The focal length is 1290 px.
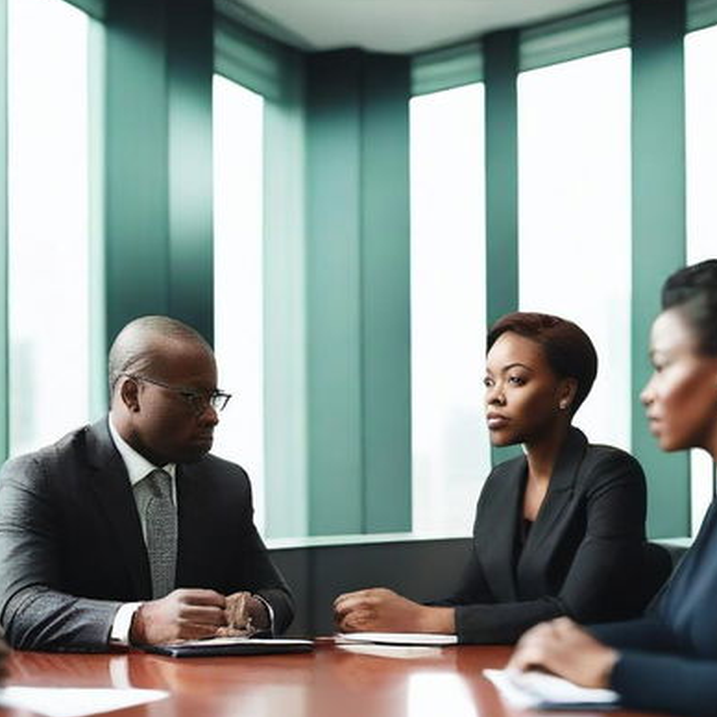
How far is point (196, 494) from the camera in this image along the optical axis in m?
3.22

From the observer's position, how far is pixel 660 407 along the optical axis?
2208 mm

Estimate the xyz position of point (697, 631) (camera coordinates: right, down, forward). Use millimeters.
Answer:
(542, 437, 2074)

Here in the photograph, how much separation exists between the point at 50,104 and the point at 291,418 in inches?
91.7

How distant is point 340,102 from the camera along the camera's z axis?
23.8 feet

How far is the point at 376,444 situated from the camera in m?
7.10

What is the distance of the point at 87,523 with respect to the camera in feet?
9.75

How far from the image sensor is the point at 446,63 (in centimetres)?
719

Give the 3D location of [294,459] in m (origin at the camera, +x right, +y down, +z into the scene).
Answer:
(-0.35, 0.56, 7.12)

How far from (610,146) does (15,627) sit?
4.66m

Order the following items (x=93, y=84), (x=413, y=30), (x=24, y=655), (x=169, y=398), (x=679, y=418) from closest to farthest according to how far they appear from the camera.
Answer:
(x=679, y=418) < (x=24, y=655) < (x=169, y=398) < (x=93, y=84) < (x=413, y=30)

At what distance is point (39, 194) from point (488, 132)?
8.57 ft

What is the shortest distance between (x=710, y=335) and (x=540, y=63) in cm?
498

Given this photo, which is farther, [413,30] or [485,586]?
[413,30]

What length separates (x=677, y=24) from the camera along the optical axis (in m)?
6.33

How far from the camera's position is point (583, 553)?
10.2ft

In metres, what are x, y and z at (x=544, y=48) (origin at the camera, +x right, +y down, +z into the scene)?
(0.96, -1.61, 6.85)

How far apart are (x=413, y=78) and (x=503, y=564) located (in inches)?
174

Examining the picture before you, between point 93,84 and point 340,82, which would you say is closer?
point 93,84

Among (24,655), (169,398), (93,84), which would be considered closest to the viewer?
(24,655)

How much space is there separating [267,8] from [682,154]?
2.18 metres

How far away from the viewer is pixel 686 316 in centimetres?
216

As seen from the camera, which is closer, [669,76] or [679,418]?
[679,418]
